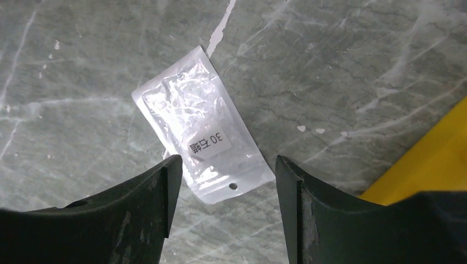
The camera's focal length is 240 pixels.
The fingertips would draw level with the white packet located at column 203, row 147 after a forward move of 1.4 centimetres.
Laterally, the white packet lies away from the gripper tips by 1.8 centimetres to the left.
